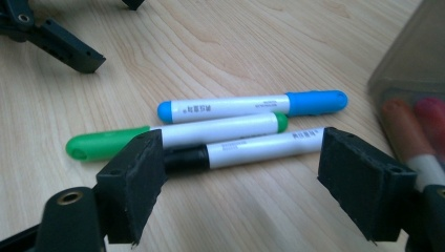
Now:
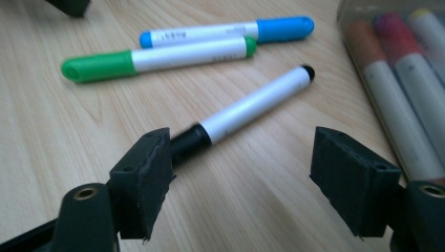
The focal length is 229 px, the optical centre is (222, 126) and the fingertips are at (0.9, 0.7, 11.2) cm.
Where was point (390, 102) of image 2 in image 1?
out of view
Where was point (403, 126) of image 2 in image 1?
out of view
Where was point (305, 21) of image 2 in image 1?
[340, 96]
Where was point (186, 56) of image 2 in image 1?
[211, 136]
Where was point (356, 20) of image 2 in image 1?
[393, 99]
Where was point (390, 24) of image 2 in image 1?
[434, 111]
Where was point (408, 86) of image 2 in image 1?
out of view
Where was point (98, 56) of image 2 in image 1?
[110, 132]
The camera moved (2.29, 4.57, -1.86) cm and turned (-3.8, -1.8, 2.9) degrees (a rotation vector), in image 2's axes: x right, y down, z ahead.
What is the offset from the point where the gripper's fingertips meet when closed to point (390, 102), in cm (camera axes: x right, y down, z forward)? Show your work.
In image 1: out of view, so can't triangulate
Depth ≈ 14.1 cm
Right of the camera ≈ 10.5 cm
Down from the camera ≈ -1.5 cm
From the fingertips = (right, down, depth) − fingertips = (10.5, -1.5, 14.1) − (0.9, 0.7, 11.2) = (9.6, -2.2, 2.9) cm
Between the fingers? no
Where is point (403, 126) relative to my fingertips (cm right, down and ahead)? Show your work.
In image 1: out of view, so can't triangulate
Depth ≈ 13.2 cm
Right of the camera ≈ 10.6 cm
Down from the camera ≈ 0.0 cm
From the fingertips = (right, down, depth) − fingertips = (10.6, 0.0, 13.2) − (0.9, 0.7, 11.2) = (9.7, -0.7, 2.0) cm
Between the fingers? no
